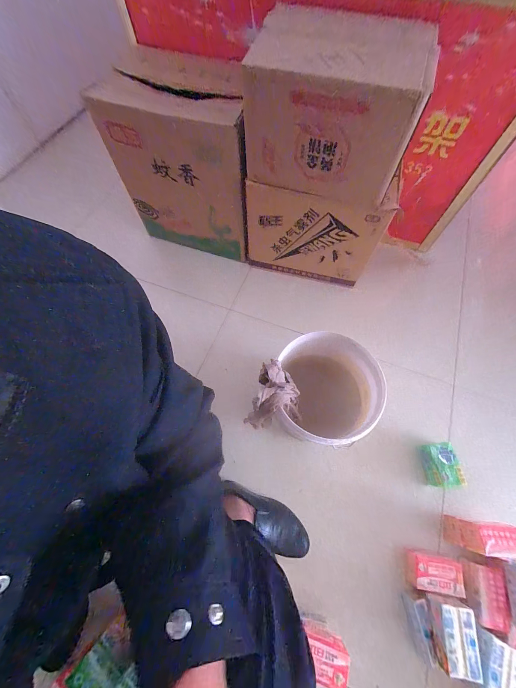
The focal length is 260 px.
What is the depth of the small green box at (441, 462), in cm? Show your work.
Edges: (435, 442), (447, 489)
Real size ≈ 13.4 cm
Size in pixels = √((447 − 435)² + (489 − 442)²) = 49 px
Distance = focal length × real size ÷ size in pixels = 260 × 13.4 ÷ 49 = 71.1 cm
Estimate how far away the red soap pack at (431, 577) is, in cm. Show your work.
Edges: (405, 569), (463, 579)
Real size ≈ 14.4 cm
Size in pixels = √((463 − 405)² + (579 − 569)²) = 59 px
Distance = focal length × real size ÷ size in pixels = 260 × 14.4 ÷ 59 = 63.5 cm
